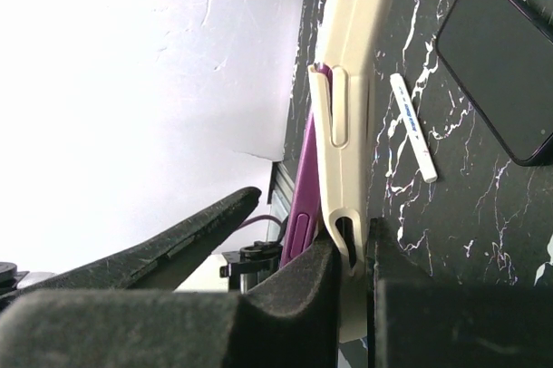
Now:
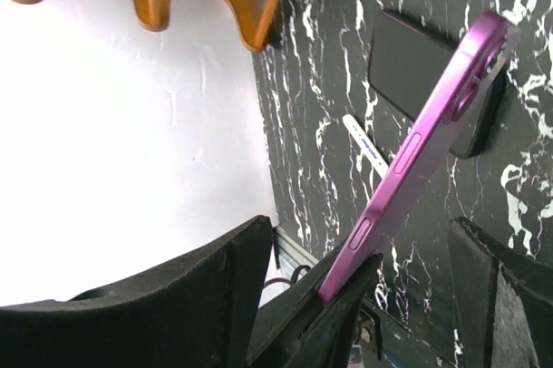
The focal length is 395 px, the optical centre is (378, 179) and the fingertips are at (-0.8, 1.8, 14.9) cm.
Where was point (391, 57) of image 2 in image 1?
[472, 26]
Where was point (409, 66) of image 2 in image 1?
[491, 42]
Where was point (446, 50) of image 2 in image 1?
[545, 37]
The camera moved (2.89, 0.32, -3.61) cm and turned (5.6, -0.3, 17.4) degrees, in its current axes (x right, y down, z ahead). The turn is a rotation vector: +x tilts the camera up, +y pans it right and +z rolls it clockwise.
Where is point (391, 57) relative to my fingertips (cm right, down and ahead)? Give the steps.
Same point in image 1: (472, 26)
Lens distortion: small
Without the rotation = (472, 26) rotated by (-5.6, 0.3, -17.4) degrees = (428, 48)
Parallax in x = 428 - 391 = 37 px
Pixels from centre = 428 - 378 = 50 px
Depth = (focal length · move right - pixels from centre · move ahead) / parallax = (395 · 2.89 - 50 · (-3.61)) / 37 = (1141.55 - (-180.5)) / 37 = 1322.05 / 37 = 35.7 cm
Right of the camera = (x - centre x) · depth / focal length = (391 - 378) · 35.7 / 395 = 1.2 cm
Down from the camera = (y - centre y) · depth / focal length = (57 - 179) · 35.7 / 395 = -11.0 cm
From the fingertips = (right, down, depth) - fingertips = (1.2, -11.0, 35.7) - (-0.8, 1.8, 14.9) = (2.0, -12.8, 20.8) cm
Would closing now pinch that exact spot? no
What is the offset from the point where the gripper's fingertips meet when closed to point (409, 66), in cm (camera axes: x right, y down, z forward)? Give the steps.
Same point in image 1: (491, 42)
Lens distortion: small
Without the rotation = (491, 42) rotated by (-5.6, 0.3, -17.4) degrees = (451, 57)
Parallax in x = 451 - 409 = 42 px
Pixels from centre = 451 - 378 = 73 px
Depth = (focal length · move right - pixels from centre · move ahead) / parallax = (395 · 2.89 - 73 · (-3.61)) / 42 = (1141.55 - (-263.53)) / 42 = 1405.08 / 42 = 33.5 cm
Right of the camera = (x - centre x) · depth / focal length = (409 - 378) · 33.5 / 395 = 2.6 cm
Down from the camera = (y - centre y) · depth / focal length = (66 - 179) · 33.5 / 395 = -9.6 cm
From the fingertips = (right, down, depth) - fingertips = (2.6, -9.6, 33.5) - (-0.8, 1.8, 14.9) = (3.4, -11.4, 18.6) cm
Would closing now pinch that exact spot? no
